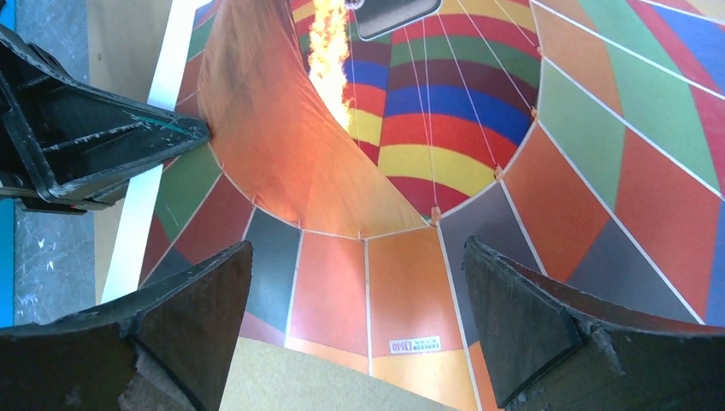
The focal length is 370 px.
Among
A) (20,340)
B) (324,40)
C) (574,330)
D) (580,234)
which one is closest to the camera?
(20,340)

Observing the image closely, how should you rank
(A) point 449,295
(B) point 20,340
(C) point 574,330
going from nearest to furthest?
1. (B) point 20,340
2. (C) point 574,330
3. (A) point 449,295

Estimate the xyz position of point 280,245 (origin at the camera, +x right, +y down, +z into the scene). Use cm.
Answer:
(-4.3, 2.1, 20.1)

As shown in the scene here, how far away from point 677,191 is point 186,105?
24.9 centimetres

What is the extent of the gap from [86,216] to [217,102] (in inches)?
6.60

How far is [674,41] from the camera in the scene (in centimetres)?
12.5

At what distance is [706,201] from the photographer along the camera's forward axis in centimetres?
12.1

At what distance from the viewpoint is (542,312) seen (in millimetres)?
85

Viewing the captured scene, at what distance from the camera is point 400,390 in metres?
0.17

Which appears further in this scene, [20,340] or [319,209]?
[319,209]

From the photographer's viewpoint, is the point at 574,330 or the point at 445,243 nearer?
the point at 574,330

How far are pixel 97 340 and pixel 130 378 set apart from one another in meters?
0.01

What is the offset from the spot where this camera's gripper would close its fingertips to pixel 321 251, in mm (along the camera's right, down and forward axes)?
(-19, 6, 40)

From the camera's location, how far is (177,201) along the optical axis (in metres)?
0.22

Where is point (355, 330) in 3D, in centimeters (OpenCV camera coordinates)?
(-0.3, 6.0, 18.0)

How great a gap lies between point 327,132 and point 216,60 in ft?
0.31

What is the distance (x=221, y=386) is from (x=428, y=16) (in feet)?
0.54

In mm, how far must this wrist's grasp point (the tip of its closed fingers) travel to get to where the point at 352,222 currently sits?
33

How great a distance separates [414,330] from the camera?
0.17 m

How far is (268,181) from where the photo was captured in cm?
20.4

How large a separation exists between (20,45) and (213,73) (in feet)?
0.31

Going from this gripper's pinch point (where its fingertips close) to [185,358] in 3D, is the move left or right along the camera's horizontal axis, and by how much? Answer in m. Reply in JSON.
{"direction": "left", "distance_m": 0.043}

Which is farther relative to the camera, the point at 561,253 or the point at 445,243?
the point at 445,243

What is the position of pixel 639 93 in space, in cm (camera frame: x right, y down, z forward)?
(9.8, -4.0, 12.9)

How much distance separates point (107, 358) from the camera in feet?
0.21

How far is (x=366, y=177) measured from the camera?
0.580 ft

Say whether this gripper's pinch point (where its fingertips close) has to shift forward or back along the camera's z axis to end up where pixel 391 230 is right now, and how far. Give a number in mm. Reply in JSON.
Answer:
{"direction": "forward", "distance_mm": 22}
